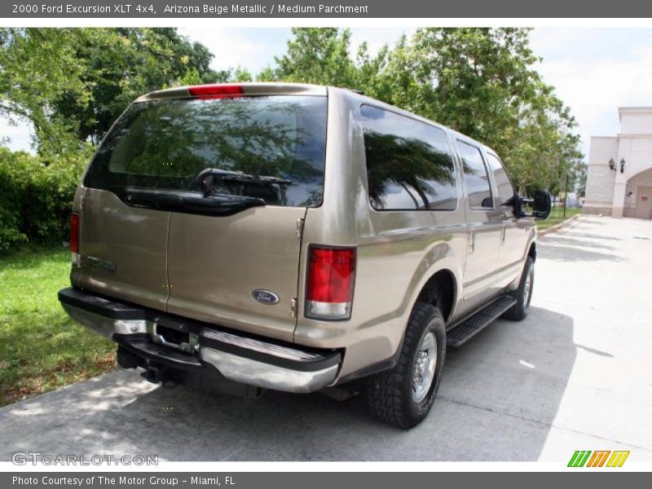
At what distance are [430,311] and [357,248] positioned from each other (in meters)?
1.02

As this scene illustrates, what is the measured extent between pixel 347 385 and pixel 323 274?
0.93 metres

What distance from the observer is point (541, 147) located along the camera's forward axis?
24328 mm

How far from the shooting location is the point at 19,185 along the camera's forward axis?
347 inches

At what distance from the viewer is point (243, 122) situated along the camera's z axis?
2.96 metres

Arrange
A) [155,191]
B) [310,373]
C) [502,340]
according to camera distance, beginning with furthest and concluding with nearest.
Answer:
[502,340] → [155,191] → [310,373]

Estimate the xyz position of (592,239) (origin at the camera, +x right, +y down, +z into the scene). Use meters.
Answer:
(9.87, -0.20, 19.02)

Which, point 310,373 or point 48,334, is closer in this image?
point 310,373

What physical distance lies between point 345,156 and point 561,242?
1659 centimetres

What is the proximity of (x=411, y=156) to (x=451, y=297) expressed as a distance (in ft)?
3.97

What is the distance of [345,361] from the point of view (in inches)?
107

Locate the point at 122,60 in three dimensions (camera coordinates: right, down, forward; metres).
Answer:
(-2.63, -2.38, 6.64)

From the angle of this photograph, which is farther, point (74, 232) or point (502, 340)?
point (502, 340)

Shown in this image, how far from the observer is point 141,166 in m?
3.24

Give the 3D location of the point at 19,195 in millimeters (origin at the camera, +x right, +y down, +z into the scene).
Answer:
(-5273, -847, 8812)

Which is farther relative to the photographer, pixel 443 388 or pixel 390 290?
pixel 443 388

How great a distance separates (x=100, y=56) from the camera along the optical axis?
7.04 m

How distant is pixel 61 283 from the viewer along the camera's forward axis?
7.00m

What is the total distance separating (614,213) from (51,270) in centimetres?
3927

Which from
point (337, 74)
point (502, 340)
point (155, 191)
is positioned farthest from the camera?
point (337, 74)

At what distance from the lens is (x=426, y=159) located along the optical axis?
12.0 feet

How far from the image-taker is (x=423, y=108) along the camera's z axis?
14.2 meters

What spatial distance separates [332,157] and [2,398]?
2902 millimetres
